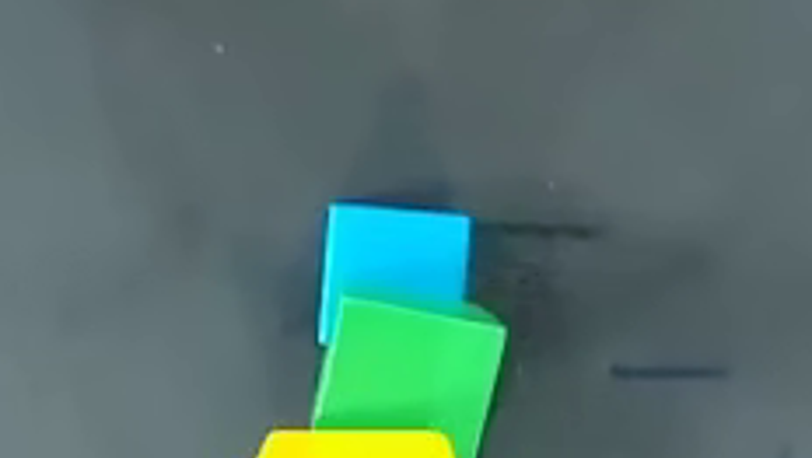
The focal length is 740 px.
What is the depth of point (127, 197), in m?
0.182
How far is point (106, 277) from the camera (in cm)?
18.3
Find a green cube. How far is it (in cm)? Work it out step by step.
Pixel: (407, 365)
Endpoints: (325, 350), (491, 395)
Size in pixels = √((491 − 325)² + (395 − 350)²) = 172 px
True size ≈ 3.0 cm
Distance = focal length × true size / size in pixels = 740 × 3.0 / 172 = 12.9 cm
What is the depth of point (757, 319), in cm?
18.8
